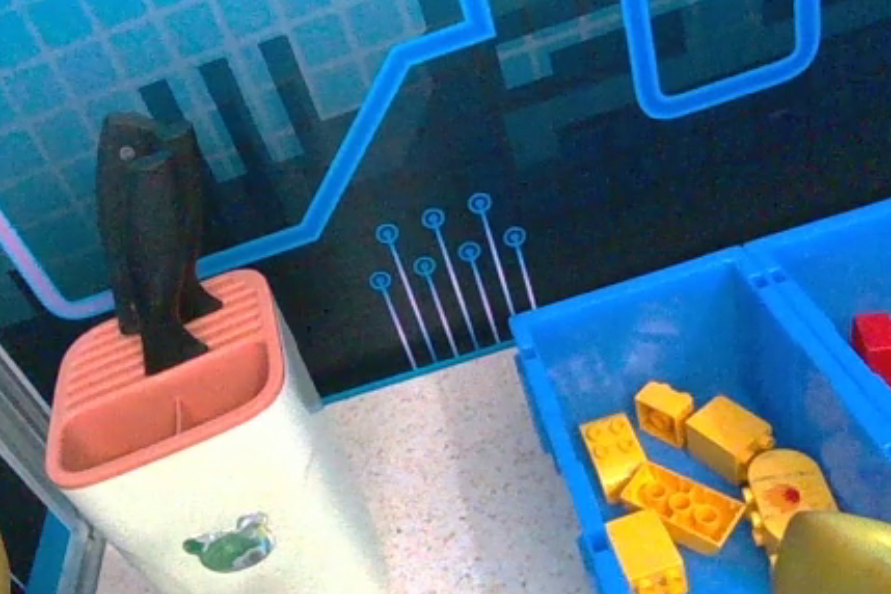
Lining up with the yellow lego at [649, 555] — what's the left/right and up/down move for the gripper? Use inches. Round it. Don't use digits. six inches right, eleven inches down
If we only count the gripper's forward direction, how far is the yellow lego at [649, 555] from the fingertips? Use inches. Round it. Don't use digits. ten inches
